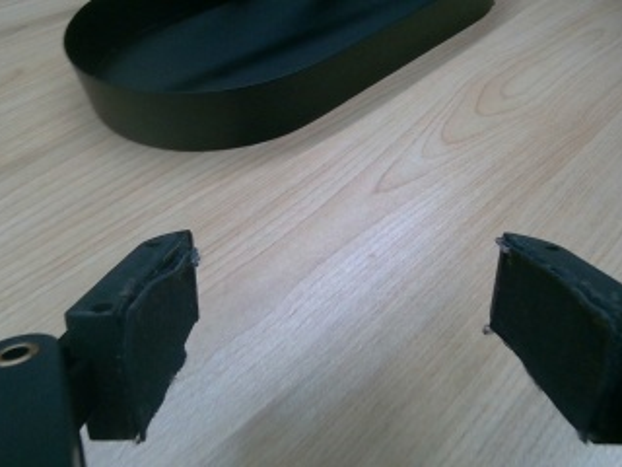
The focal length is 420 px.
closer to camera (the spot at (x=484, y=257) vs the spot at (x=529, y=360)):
spot at (x=529, y=360)
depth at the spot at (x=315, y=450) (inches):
4.5
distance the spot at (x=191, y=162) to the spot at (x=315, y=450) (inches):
5.2
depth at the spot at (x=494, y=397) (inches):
4.8
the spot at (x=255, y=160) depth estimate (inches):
7.6
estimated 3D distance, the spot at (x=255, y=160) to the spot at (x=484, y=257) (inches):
4.1
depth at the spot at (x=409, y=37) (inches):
8.9
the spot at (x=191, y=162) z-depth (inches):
7.6
